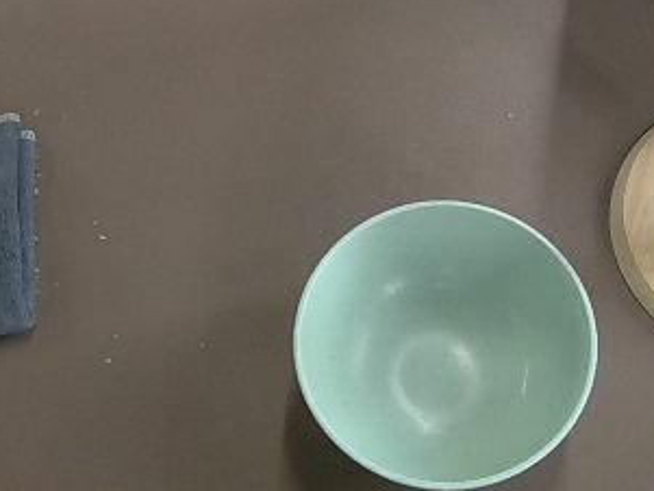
The depth offset of the point at (309, 31) relative to the point at (166, 411) is 3.2 inches.
Going straight from the point at (359, 329) to the point at (7, 413) covers 7.0 inches.
The point at (359, 329) sits 18.9 inches from the camera.
In this image, the depth of the point at (324, 1) is roughly 23.0 inches.
The point at (166, 411) and the point at (596, 466) sit about 8.2 inches from each other.
Relative to the camera, the point at (87, 407) sits at a depth of 19.7 inches.
The point at (7, 413) has a depth from the camera of 19.8 inches.
